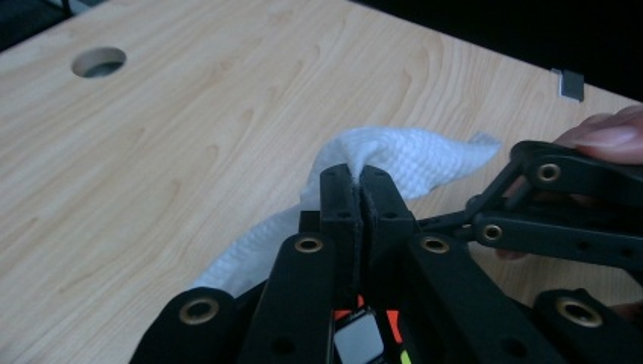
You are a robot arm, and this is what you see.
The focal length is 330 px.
> Distance of the point at 504,67 from the lens (m)?
0.352
> Would the point at 390,29 be farther from the viewpoint than the point at 93,216? Return a boolean.
true
> From where this photo was taken, how far away is the point at 29,163 (m)?
0.252
> If you stretched a string from the point at 93,216 straight to the point at 367,50, how long would it be (m)?
0.295
> Depth reading at the point at 476,91 (m)?
0.327
> Between the point at 307,260 and the point at 367,50, which is nearer the lens?
point at 307,260
> How far is the point at 476,91 from the point at 390,29 (m)?
0.126
